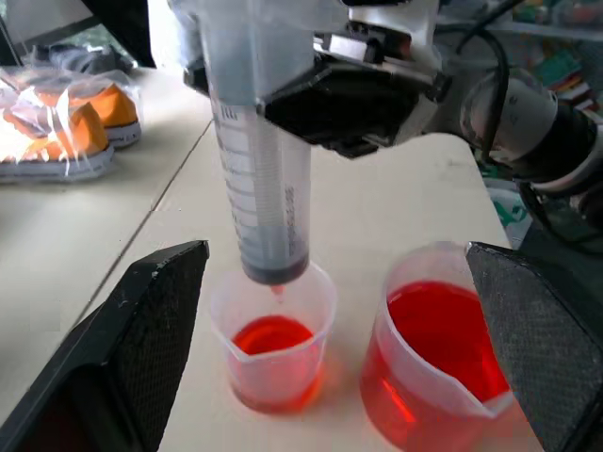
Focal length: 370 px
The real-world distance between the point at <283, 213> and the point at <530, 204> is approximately 24.2 centimeters.
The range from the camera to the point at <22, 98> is 41.1 centimeters.
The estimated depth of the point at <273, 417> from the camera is 24.6 centimeters.
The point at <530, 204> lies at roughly 30.4 centimeters from the camera.
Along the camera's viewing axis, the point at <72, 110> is 39.7 centimeters out.
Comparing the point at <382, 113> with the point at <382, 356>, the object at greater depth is the point at <382, 356>.
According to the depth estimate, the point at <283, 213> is 16.8 centimeters from the camera.
